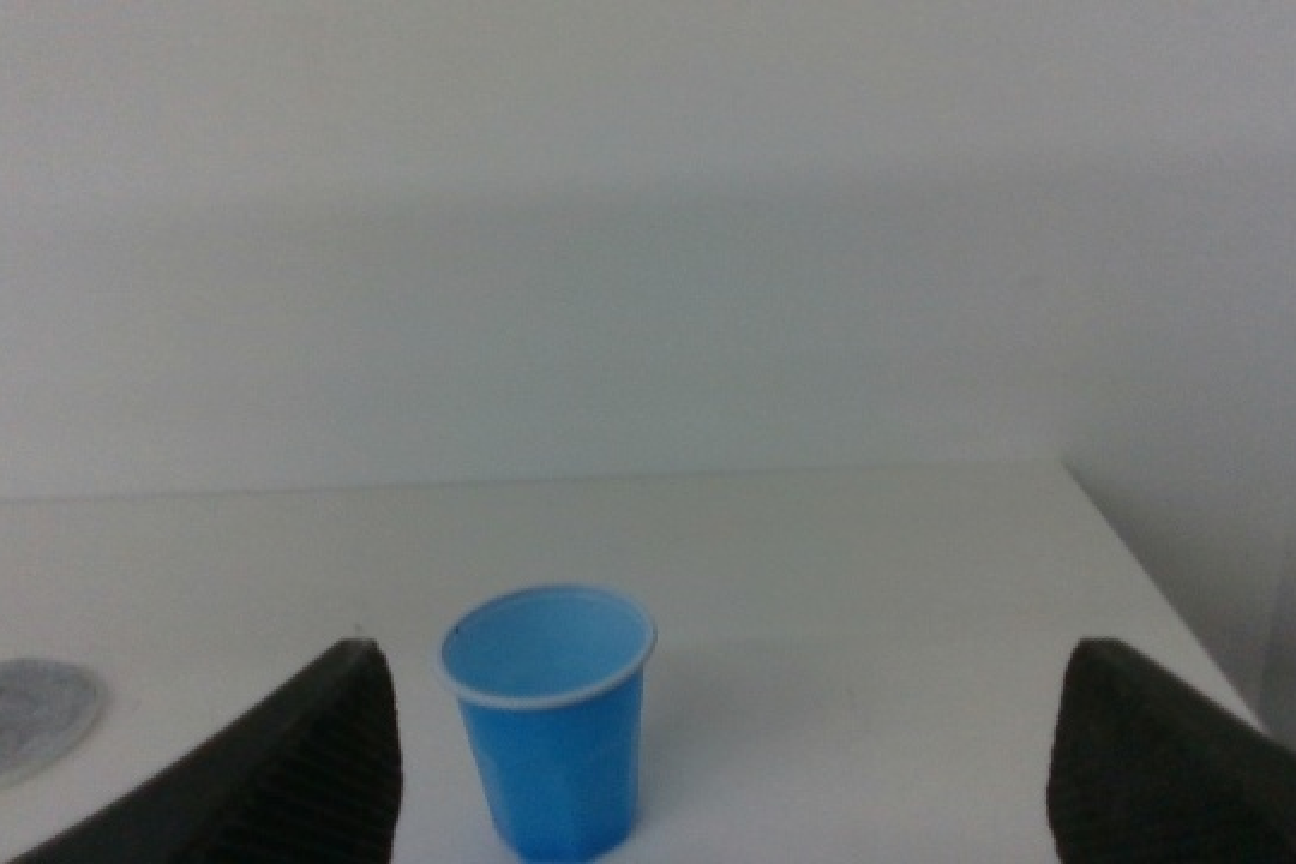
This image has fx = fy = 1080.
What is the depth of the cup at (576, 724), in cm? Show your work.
True size ≈ 5.6 cm
Endpoints: (466, 724), (639, 724)
Size in the image = 639 − 466 = 173 px
Distance = focal length × true size ÷ size in the image = 1080 × 5.6 ÷ 173 = 35.0 cm
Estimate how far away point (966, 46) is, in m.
0.567
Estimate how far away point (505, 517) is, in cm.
62.4
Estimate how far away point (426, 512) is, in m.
0.638
